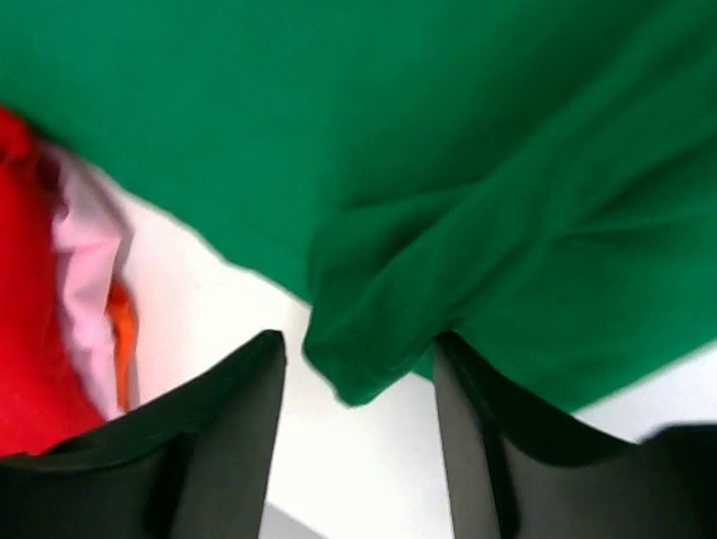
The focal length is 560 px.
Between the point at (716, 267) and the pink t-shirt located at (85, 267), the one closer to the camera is the point at (716, 267).
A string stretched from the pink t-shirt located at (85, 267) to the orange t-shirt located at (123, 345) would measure 6.8 centimetres.
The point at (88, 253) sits 22.5 centimetres from the camera.
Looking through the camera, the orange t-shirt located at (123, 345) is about 28.4 centimetres away.
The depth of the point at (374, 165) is 15.3 centimetres.
